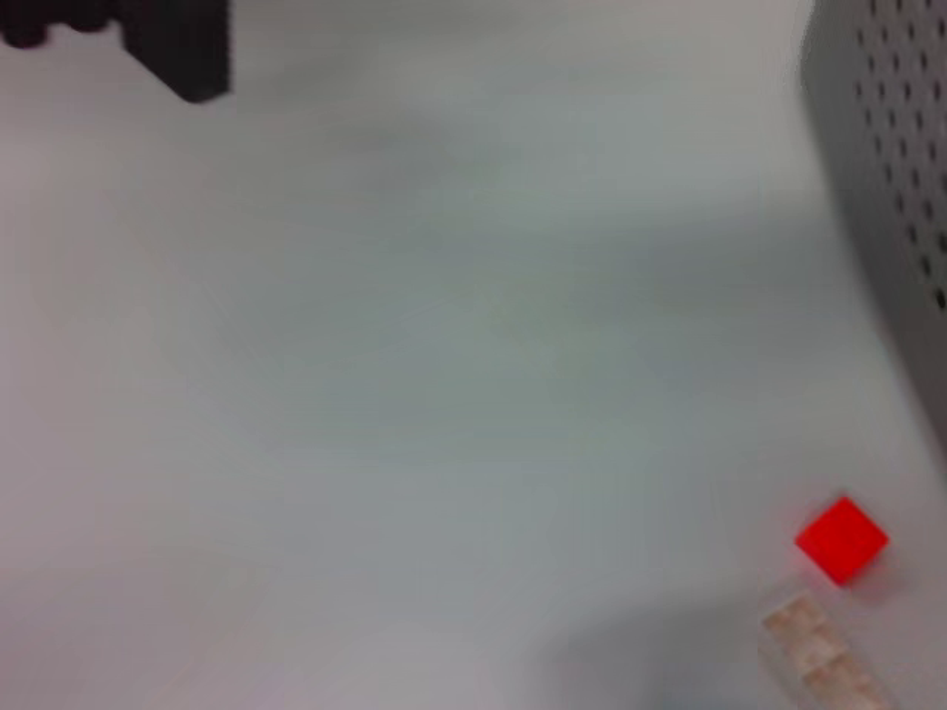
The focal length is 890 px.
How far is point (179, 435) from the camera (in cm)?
25.9
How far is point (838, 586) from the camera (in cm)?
23.3
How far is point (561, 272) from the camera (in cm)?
28.1
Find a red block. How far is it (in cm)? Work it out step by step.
Pixel: (841, 536)
Edges: (817, 566), (868, 515)
Size in the image = sqrt((868 - 817)**2 + (566 - 515)**2) = 72 px
Real size ~ 1.9 cm
Distance from the camera = focal length * real size / size in the image = 890 * 1.9 / 72 = 23.5 cm
